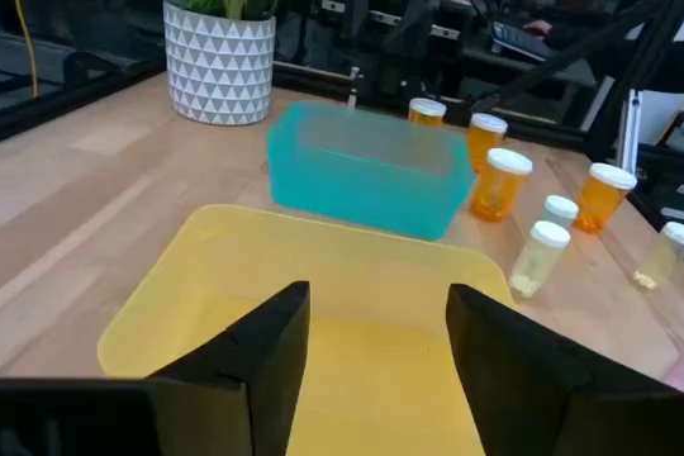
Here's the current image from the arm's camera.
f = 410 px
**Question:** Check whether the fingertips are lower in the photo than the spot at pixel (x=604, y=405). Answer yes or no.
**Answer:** no

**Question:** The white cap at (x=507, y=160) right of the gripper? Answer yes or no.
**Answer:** yes

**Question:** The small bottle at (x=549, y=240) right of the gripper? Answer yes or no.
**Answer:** yes

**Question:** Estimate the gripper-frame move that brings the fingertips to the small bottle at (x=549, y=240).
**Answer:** right by 14.7 cm, down by 5.6 cm, forward by 19.6 cm

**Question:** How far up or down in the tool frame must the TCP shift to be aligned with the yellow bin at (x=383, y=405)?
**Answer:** down by 11.8 cm

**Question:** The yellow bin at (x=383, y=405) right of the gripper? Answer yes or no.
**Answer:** yes

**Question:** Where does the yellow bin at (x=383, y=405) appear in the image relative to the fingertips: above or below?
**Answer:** below

